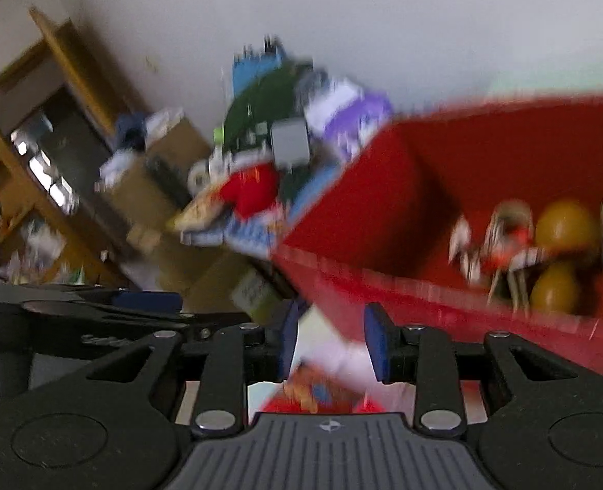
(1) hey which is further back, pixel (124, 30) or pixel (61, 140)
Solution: Pixel (61, 140).
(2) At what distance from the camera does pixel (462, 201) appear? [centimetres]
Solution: ~36.8 centimetres.
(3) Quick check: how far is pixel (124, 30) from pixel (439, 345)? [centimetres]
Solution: ~190.7 centimetres.
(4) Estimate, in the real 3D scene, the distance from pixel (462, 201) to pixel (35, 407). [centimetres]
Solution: ~38.8 centimetres.
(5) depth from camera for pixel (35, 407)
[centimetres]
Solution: ~5.3 centimetres.
